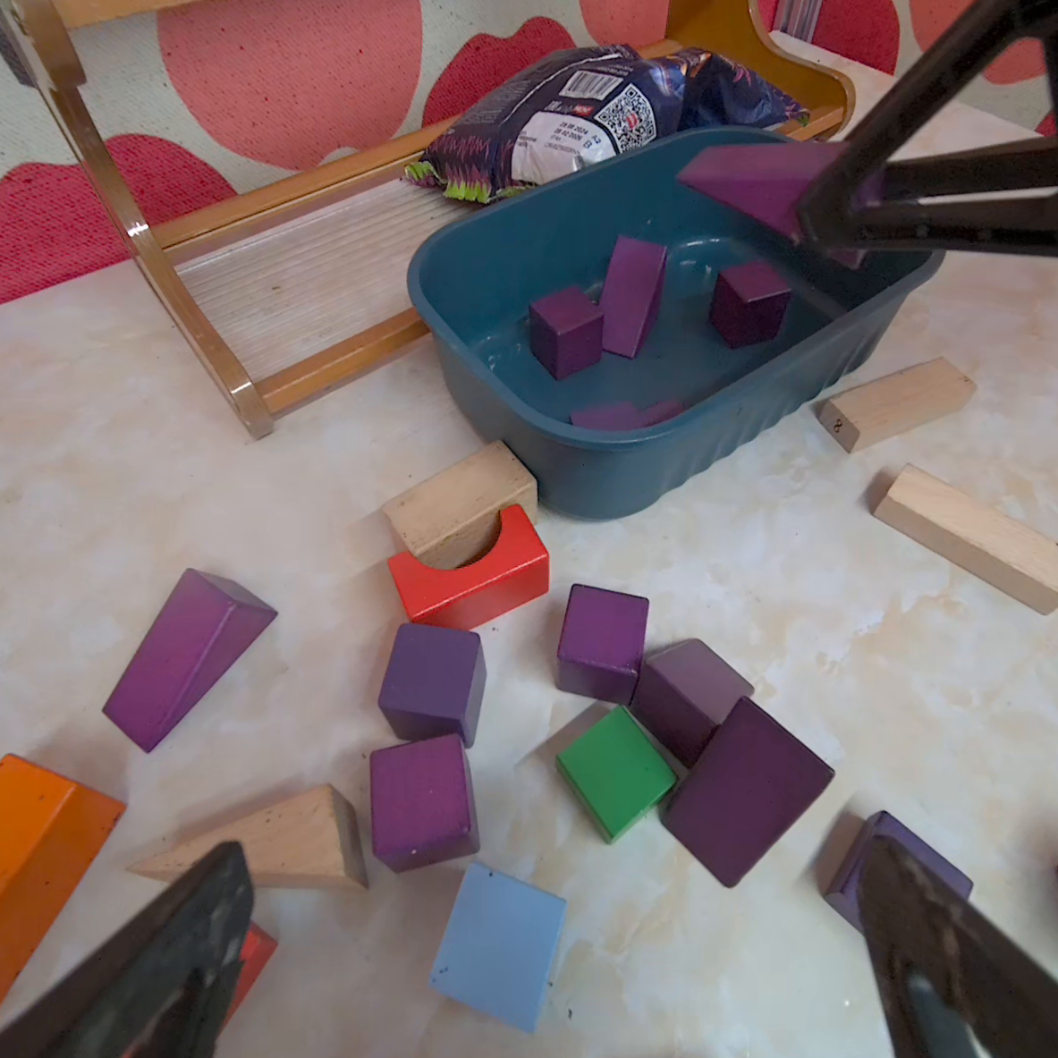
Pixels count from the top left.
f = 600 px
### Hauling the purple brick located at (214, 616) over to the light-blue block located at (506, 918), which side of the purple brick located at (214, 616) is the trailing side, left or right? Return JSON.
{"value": "left"}

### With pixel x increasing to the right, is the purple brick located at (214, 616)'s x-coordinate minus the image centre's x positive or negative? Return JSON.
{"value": "negative"}

